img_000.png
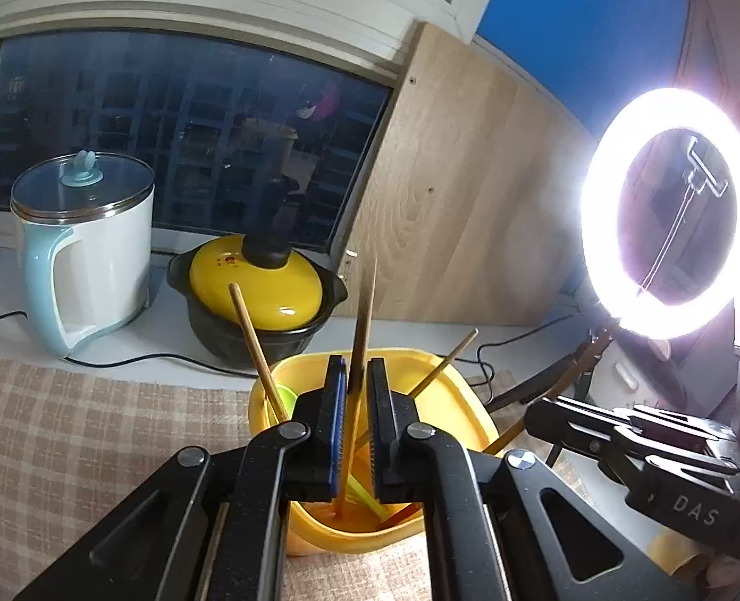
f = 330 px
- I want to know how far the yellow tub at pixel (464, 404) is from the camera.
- 8.4 inches
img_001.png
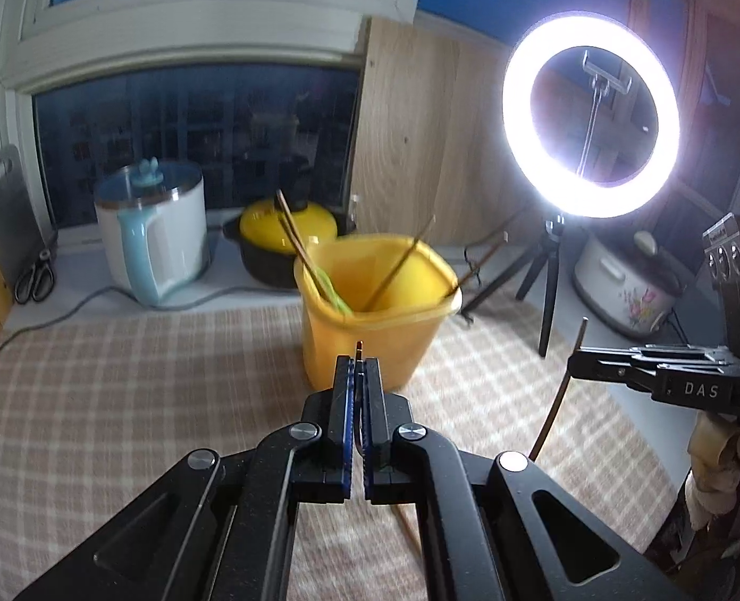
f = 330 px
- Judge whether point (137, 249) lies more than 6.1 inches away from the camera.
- yes
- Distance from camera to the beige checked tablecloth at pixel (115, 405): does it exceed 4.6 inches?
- yes
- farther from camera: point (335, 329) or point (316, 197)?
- point (316, 197)
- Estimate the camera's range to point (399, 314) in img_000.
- 20.0 inches
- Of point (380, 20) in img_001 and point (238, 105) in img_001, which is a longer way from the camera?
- point (238, 105) in img_001
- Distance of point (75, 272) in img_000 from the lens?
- 7.6 inches
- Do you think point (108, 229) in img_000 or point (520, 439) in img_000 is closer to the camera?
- point (108, 229) in img_000
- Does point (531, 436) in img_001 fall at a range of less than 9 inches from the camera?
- no
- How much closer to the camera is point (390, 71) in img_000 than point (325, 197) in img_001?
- 11.8 inches
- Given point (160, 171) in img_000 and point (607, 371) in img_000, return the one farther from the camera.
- point (607, 371) in img_000
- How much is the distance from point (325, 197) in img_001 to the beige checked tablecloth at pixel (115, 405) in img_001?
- 21.0 inches
